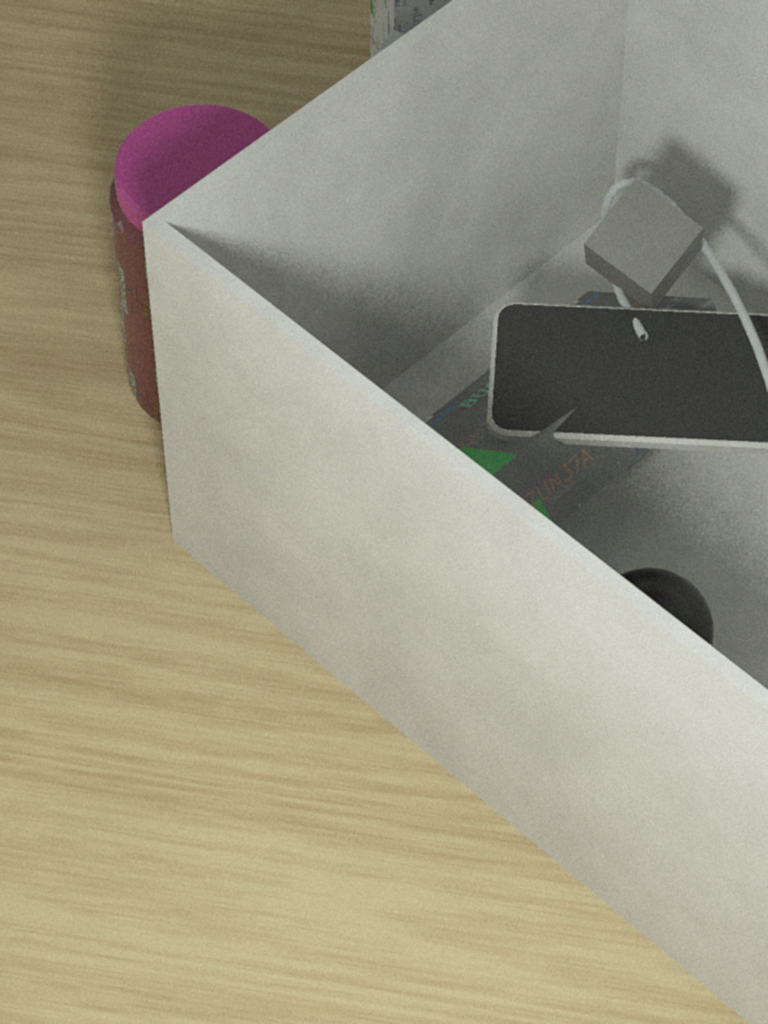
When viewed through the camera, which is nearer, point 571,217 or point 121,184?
point 121,184

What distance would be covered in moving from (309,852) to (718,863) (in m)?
0.203

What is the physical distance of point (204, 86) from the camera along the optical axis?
1.684 metres

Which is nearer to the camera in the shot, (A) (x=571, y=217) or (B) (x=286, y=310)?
(B) (x=286, y=310)

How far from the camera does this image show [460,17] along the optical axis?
1.408m

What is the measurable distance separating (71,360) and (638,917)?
1.340 feet

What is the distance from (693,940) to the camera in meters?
1.348

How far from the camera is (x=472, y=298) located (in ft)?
5.154

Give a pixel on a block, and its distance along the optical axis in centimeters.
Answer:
[643, 244], 144.4 centimeters

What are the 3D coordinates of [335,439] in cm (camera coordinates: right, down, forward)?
(-2.0, -2.9, 131.9)

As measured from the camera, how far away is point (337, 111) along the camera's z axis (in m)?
1.380

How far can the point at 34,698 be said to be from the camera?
145.5cm

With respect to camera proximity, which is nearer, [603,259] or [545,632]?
[545,632]

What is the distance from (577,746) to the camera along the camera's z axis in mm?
1321

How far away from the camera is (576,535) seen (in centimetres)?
150.5

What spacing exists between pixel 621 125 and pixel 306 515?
308 millimetres

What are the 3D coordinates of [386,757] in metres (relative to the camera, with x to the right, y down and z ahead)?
(0.001, 0.109, 1.436)

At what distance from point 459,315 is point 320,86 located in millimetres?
182
